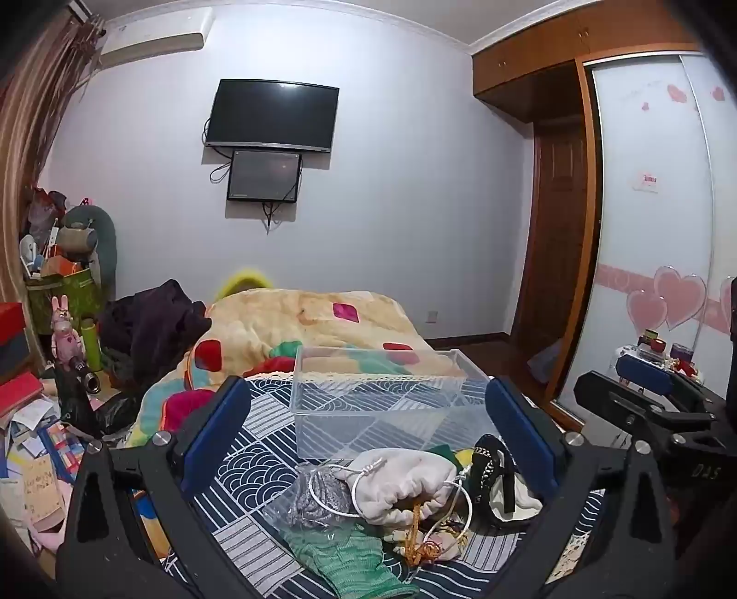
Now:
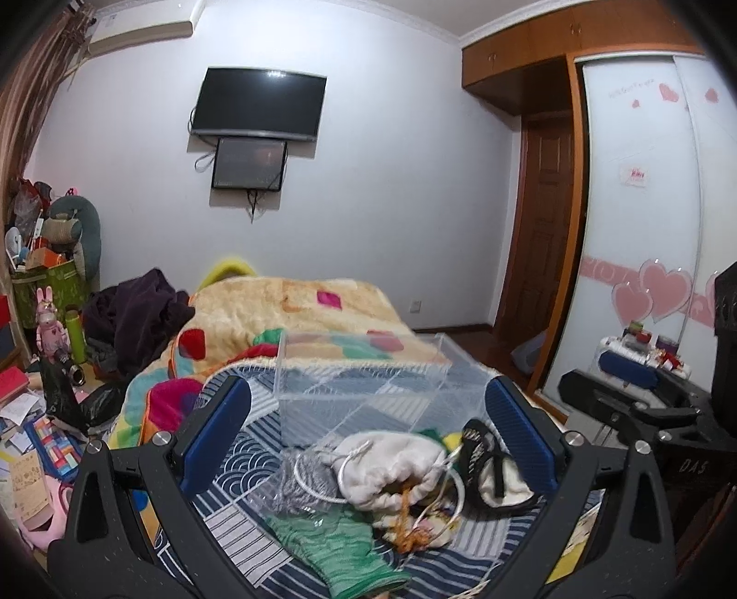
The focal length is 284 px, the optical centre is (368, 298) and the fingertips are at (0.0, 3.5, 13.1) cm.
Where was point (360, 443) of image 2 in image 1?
[374, 460]
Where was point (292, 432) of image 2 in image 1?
[308, 447]
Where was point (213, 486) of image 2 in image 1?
[228, 497]
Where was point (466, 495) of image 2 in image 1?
[476, 510]
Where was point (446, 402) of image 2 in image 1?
[460, 417]
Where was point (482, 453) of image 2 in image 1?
[494, 469]
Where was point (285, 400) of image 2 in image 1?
[301, 414]
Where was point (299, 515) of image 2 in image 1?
[312, 528]
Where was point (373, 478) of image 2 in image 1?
[386, 494]
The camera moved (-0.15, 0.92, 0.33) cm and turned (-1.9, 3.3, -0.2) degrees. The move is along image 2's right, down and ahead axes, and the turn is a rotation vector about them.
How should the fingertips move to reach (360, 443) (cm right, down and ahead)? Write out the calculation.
Same point in image 1: (374, 460)
Lens distortion: too large to triangulate
Depth ~ 21.8 cm
Right of the camera ~ -0.7 cm
Down from the camera ~ 12.3 cm
Offset = (right, down, depth) - fingertips = (-0.7, 12.3, 21.8) - (0.0, 3.5, 13.1) = (-0.7, 8.8, 8.7) cm
If I closed now, would that point be between the fingertips? no
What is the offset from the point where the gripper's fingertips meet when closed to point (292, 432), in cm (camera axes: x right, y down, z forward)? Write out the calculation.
Same point in image 1: (308, 447)
Lens distortion: too large to triangulate
Depth ~ 26.1 cm
Right of the camera ~ -7.8 cm
Down from the camera ~ 13.8 cm
Offset = (right, down, depth) - fingertips = (-7.8, 13.8, 26.1) - (0.0, 3.5, 13.1) = (-7.8, 10.3, 13.0) cm
If I closed now, would that point be between the fingertips? no
